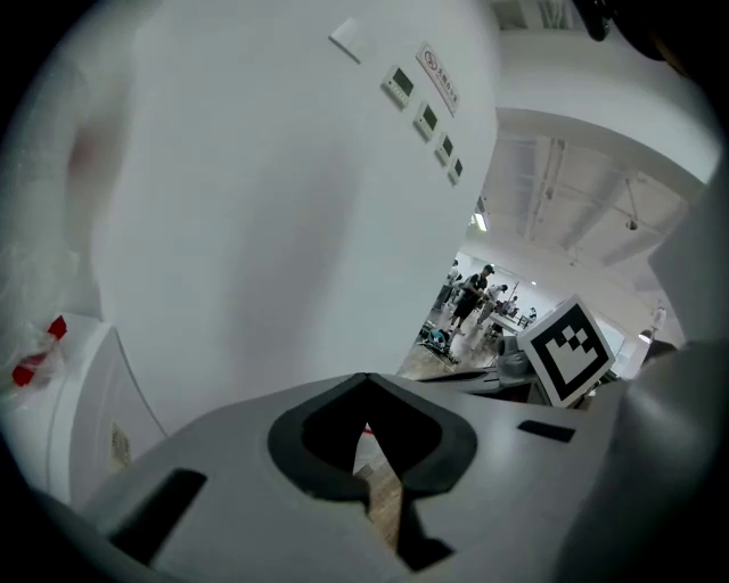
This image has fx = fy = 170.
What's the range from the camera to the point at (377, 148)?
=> About 324 millimeters.
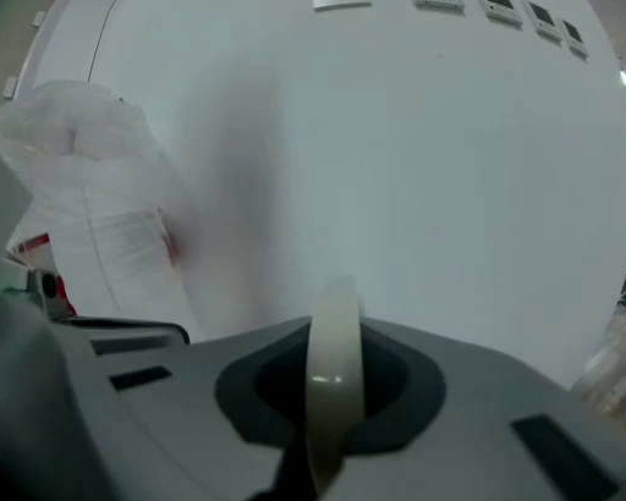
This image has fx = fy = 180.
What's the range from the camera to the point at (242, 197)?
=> About 248 millimeters.
